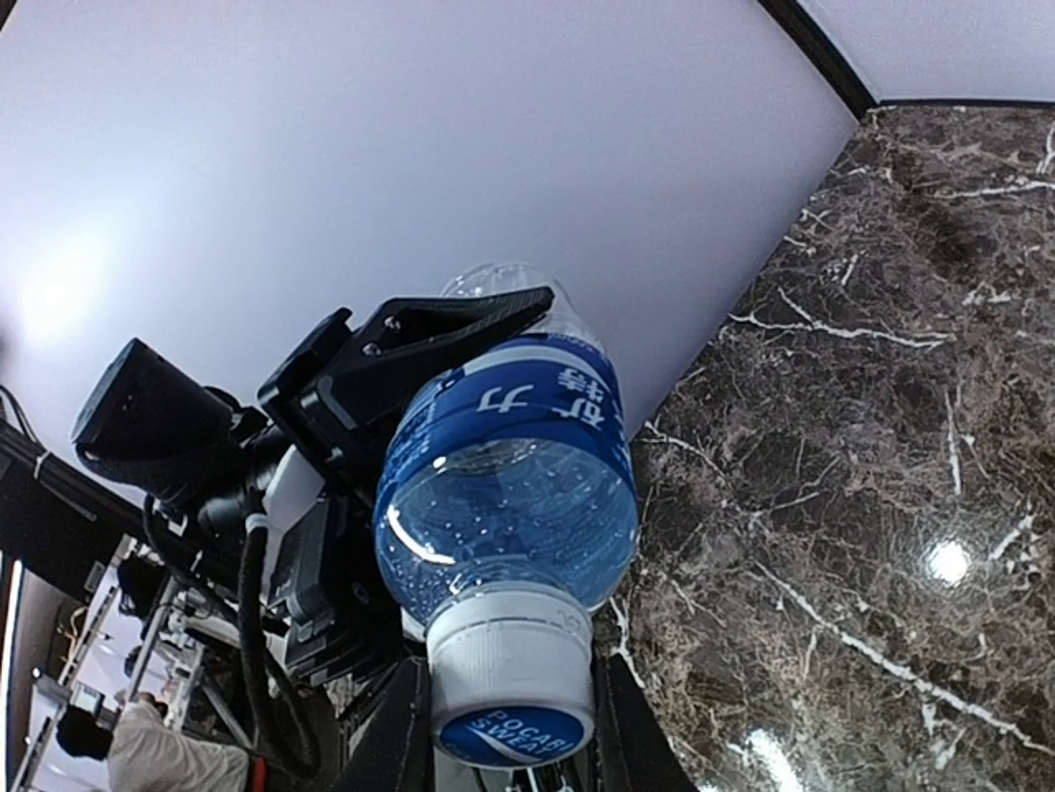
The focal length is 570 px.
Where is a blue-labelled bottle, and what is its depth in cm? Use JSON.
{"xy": [506, 512], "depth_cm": 11.7}
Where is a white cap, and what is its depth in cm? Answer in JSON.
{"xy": [511, 644], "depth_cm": 8.8}
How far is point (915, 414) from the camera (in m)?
0.356
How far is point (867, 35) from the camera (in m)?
0.480
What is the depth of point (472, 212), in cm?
57.6
